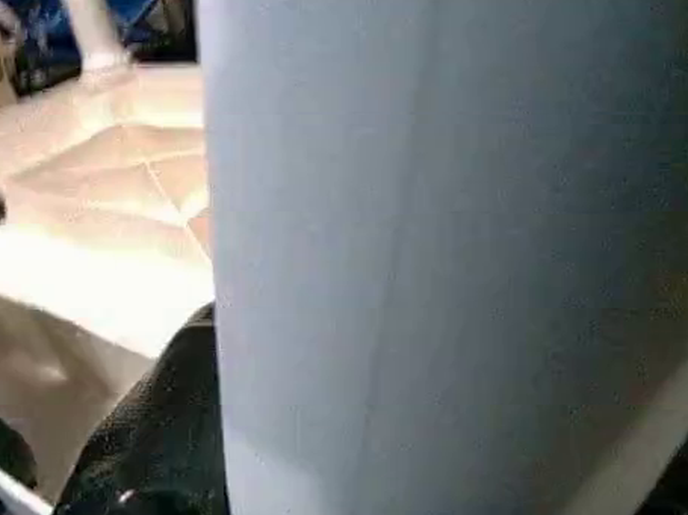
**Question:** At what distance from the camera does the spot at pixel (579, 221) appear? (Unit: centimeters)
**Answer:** 4.3 centimeters

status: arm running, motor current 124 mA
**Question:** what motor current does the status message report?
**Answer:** it reports a motor current of 124 mA.

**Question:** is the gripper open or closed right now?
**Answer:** can't tell, since the gripper's jaws aren't clearly visible in this shot.

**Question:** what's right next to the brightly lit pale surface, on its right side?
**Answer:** a big plain grey-blue panel is right next to it.

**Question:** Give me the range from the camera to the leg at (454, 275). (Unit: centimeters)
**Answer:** 4.6 centimeters

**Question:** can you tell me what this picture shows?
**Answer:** it's a blurry close-up of a large smooth grey-blue surface blocking most of the view, with a brightly lit pale piece that has a ribbed underside and a white post behind it on the left, and something dark below.

